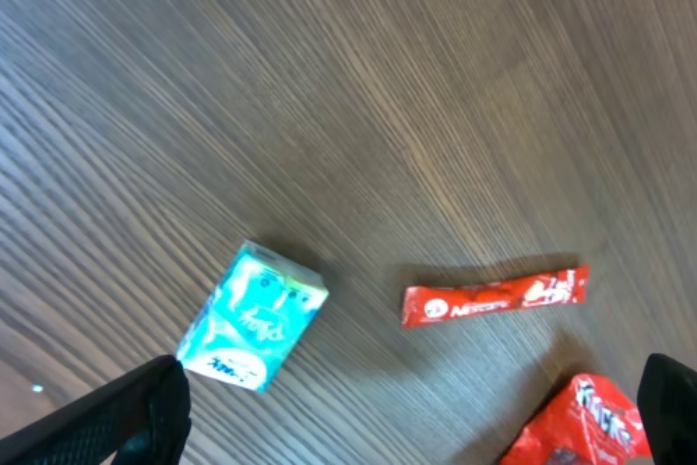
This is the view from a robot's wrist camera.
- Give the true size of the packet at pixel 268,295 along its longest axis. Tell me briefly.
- Maybe 2.9 inches.
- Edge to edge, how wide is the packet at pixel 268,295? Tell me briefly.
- Around 2.1 inches, I'd say.
